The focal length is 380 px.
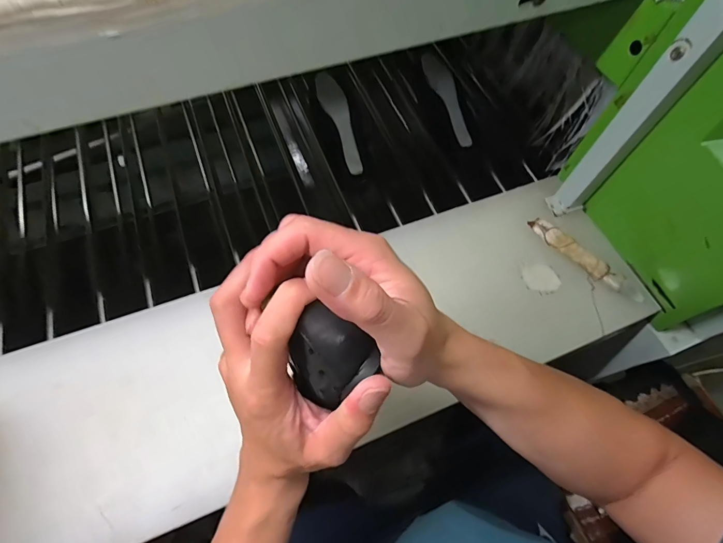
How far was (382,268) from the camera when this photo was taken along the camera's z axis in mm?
221

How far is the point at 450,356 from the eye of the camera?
0.25 meters

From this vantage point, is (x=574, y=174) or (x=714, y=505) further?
(x=574, y=174)

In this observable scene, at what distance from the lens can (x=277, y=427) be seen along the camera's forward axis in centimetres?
23.2

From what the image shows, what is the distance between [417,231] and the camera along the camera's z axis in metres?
0.59

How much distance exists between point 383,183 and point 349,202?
6.5cm

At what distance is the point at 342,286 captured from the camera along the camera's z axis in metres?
0.17

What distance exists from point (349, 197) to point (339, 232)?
40.6 cm

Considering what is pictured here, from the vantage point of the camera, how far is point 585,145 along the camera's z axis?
51.9 centimetres

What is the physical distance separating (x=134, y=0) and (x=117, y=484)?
1.394 ft

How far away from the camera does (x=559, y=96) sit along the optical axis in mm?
556

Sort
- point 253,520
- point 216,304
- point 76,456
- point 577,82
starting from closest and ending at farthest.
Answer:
1. point 216,304
2. point 253,520
3. point 76,456
4. point 577,82

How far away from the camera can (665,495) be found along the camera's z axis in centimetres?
29.2

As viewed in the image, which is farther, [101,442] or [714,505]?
[101,442]

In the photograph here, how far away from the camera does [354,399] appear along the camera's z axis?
0.691 ft

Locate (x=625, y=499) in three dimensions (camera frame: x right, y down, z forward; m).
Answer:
(0.213, 0.183, 0.307)

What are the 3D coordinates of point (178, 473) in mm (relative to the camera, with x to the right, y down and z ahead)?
(-190, 210, 397)

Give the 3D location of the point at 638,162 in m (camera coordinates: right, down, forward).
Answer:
(0.392, -0.154, 0.539)

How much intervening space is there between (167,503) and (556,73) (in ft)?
2.37

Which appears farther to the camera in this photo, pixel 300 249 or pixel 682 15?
pixel 682 15

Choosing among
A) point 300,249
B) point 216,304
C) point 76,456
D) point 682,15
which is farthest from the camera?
point 76,456

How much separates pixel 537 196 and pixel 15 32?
0.58 metres

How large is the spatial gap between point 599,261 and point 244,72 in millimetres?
481
